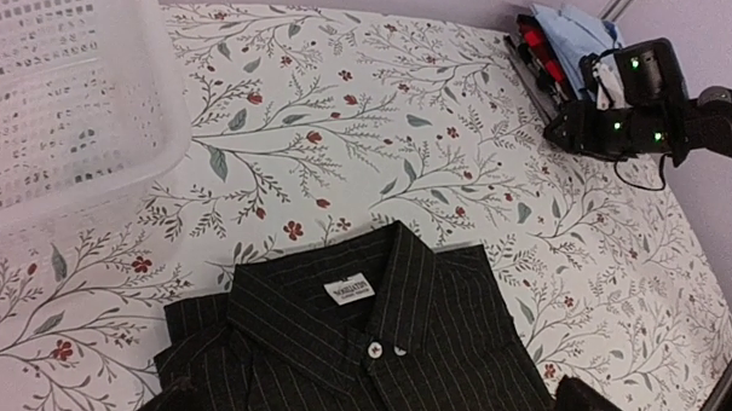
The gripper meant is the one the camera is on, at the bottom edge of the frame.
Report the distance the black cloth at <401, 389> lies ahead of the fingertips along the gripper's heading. About 0.121 metres along the axis.
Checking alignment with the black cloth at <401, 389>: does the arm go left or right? The black cloth at <401, 389>? right.
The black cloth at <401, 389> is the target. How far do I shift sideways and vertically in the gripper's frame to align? Go 0.016 metres to the right and 0.149 metres down.
